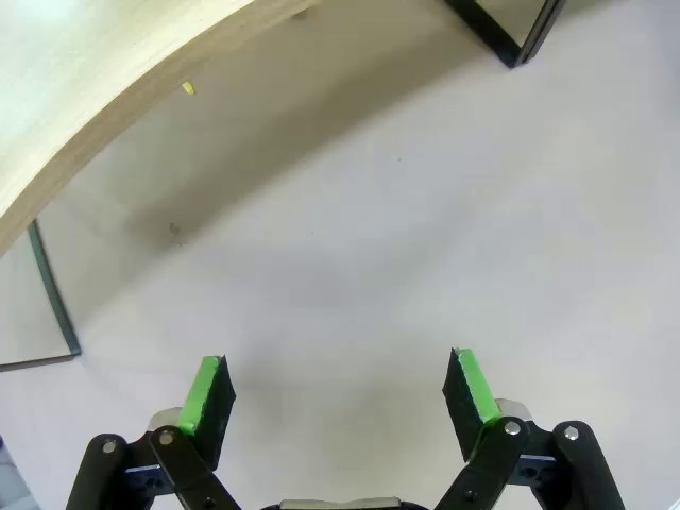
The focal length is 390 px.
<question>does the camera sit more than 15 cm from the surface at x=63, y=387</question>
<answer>Yep</answer>
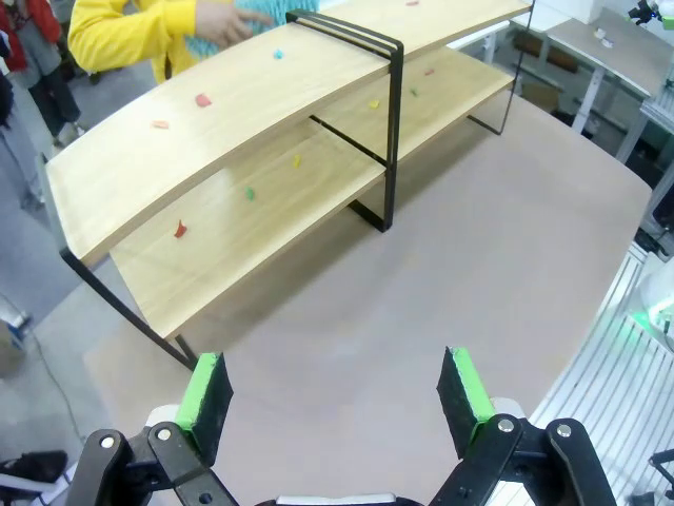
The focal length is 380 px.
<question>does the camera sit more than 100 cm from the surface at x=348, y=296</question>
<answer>Nope</answer>
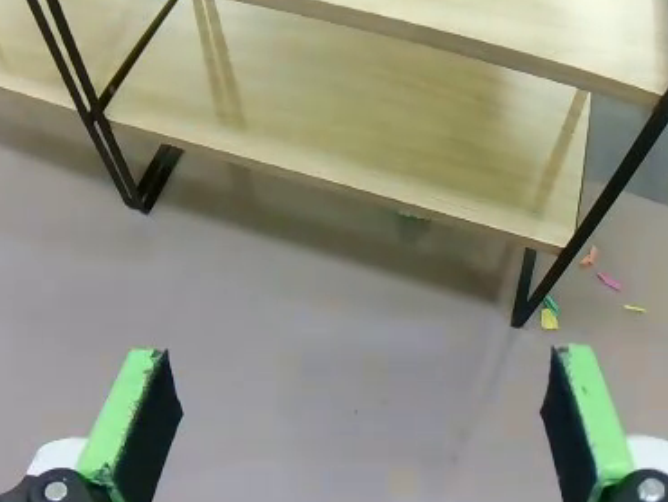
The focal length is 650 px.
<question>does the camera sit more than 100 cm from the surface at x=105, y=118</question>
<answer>Nope</answer>
